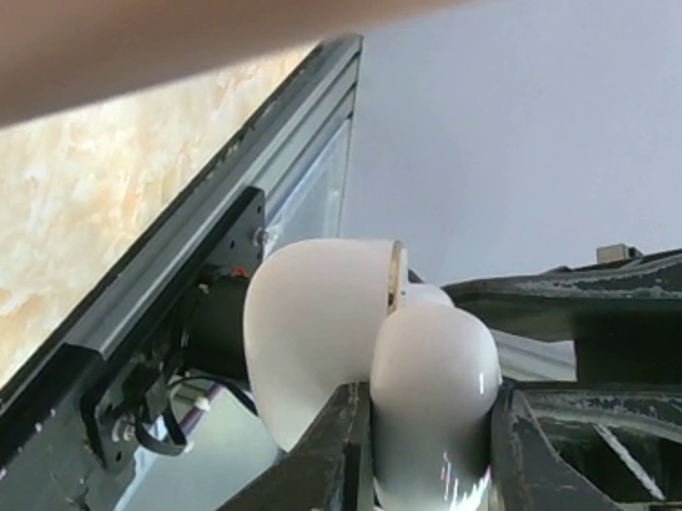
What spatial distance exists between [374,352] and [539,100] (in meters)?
0.565

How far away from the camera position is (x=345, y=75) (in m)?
0.672

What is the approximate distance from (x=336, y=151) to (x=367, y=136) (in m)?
0.043

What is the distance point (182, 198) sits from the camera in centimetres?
44.2

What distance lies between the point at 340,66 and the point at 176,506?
0.363 meters

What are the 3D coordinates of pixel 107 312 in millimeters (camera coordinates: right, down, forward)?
(-114, 29, 399)

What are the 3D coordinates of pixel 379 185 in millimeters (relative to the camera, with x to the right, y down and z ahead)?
(40, -67, 773)

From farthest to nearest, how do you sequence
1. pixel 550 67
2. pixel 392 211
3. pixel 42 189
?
pixel 392 211 → pixel 550 67 → pixel 42 189

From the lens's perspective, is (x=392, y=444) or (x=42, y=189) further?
(x=42, y=189)

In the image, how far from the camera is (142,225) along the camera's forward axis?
0.405 meters

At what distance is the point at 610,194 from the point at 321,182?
255 millimetres

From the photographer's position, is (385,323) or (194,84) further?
(194,84)

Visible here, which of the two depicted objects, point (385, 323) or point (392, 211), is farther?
point (392, 211)

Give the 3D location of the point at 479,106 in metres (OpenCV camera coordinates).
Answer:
(0.121, -0.129, 0.679)

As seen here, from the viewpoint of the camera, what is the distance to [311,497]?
0.300 feet

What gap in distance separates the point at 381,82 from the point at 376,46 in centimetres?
3.3

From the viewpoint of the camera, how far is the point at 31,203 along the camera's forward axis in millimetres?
312

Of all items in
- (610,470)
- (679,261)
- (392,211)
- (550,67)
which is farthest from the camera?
(392,211)

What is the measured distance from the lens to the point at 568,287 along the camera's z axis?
0.561ft

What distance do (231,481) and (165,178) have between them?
378 mm

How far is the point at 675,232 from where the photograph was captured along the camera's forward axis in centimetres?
67.8

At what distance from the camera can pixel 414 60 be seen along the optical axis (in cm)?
67.8

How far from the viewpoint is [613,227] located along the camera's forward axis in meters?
0.698
